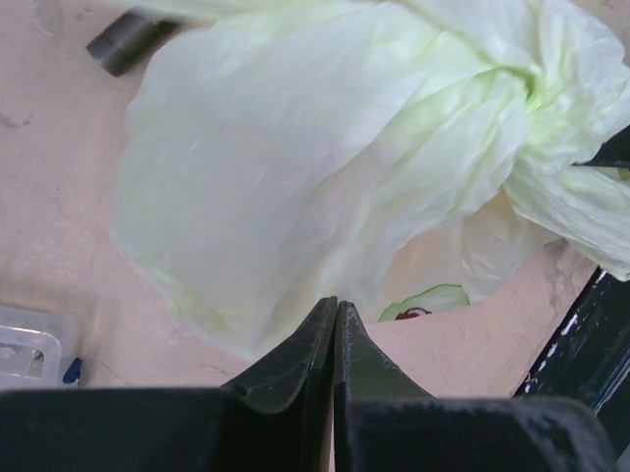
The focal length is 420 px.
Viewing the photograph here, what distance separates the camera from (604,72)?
0.14 meters

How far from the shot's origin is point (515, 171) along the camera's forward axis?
167 millimetres

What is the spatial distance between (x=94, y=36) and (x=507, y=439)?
27.2cm

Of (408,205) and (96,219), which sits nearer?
(408,205)

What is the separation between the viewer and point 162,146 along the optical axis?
0.797ft

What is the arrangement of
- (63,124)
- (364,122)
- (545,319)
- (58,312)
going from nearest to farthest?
(364,122) < (63,124) < (58,312) < (545,319)

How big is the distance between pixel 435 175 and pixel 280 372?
0.12 meters

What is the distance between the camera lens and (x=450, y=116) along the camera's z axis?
17.1 centimetres

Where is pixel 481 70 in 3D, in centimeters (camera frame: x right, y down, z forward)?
(6.8, -6.7, 16.5)

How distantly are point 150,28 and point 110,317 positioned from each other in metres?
0.17

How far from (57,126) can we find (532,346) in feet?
1.10

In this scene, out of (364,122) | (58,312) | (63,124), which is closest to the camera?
(364,122)

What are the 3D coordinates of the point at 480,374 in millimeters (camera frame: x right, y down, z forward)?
(122, 102, 298)

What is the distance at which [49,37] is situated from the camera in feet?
0.77

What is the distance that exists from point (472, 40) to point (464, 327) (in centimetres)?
19.4

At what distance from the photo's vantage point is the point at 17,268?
0.26 meters

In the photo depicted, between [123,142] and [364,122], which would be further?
[123,142]

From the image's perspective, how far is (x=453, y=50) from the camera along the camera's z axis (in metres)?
0.17

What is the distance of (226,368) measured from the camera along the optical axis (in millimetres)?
283

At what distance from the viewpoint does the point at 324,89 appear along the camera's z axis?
203 mm

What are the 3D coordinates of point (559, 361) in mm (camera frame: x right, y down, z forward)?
(183, 94, 296)

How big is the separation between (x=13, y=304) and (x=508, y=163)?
281 mm

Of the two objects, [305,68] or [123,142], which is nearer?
[305,68]
